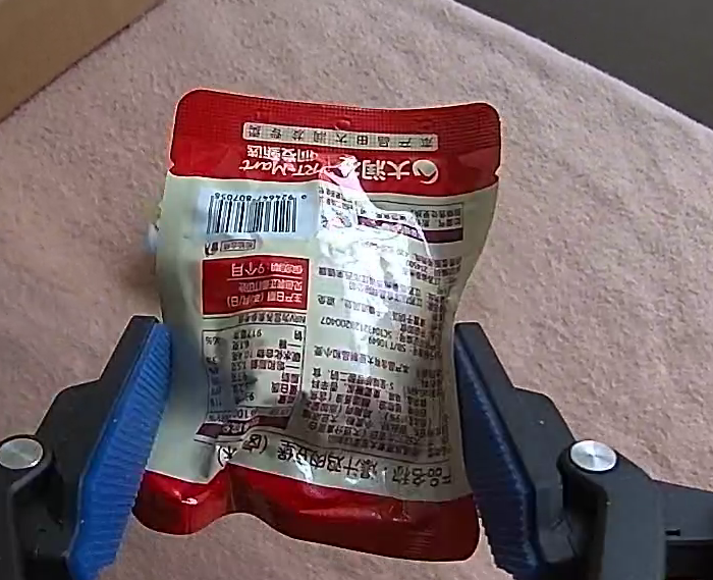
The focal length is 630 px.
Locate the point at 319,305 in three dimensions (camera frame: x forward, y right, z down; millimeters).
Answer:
(115, -7, 3)

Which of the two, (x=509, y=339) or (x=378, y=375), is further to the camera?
(x=509, y=339)

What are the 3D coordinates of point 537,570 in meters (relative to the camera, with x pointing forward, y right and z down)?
(0.072, 0.023, 0.036)

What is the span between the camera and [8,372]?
0.193 metres

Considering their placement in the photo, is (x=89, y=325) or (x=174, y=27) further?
(x=174, y=27)

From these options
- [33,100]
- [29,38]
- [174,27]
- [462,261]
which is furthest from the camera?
[174,27]

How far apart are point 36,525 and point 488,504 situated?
0.064 m

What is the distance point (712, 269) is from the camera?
0.234 meters

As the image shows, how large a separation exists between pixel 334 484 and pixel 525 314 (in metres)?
0.134

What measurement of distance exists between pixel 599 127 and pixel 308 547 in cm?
21.8

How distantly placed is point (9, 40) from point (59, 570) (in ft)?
0.788

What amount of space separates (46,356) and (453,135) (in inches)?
6.06

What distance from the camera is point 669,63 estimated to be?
663 millimetres

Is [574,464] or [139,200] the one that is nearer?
[574,464]

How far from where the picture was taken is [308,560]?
0.174 m

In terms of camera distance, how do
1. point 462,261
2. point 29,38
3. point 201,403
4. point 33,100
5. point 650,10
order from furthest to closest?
point 650,10, point 33,100, point 29,38, point 462,261, point 201,403

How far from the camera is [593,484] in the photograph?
3.10 inches

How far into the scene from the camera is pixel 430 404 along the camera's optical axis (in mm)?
113

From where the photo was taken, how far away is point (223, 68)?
276 mm

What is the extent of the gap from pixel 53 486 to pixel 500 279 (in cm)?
18.2

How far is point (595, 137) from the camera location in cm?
26.8

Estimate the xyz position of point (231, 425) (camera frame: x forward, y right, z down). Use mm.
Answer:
(109, -22, 25)

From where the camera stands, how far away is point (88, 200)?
23.5cm
